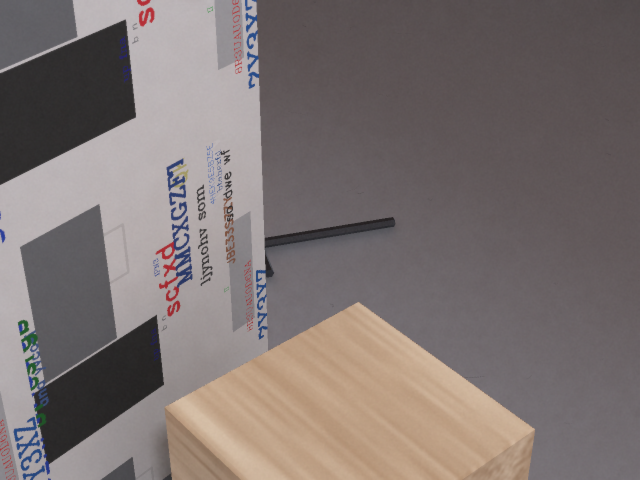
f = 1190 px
[request] Straight-line distance, the surface at (406,333) to the hex key @ (323,234)?
(1) 12 centimeters
(2) 6 centimeters
(3) 24 centimeters
(4) 3 centimeters
[reply] 2
[request] What's the distance from my viewpoint to the hex key @ (323,234)?
(1) 40 centimeters
(2) 82 centimeters
(3) 165 centimeters
[reply] 1
[request] how far is it the surface at (142,126) to the surface at (128,434)
(1) 8 centimeters
(2) 5 centimeters
(3) 3 centimeters
(4) 15 centimeters
[reply] 1
[request] The surface at (619,69) from the surface at (126,180), distance?
(1) 21 centimeters
(2) 30 centimeters
[reply] 2
[request] How far away from the viewer does the surface at (128,434) sit?
(1) 14 centimeters
(2) 30 centimeters
[reply] 2
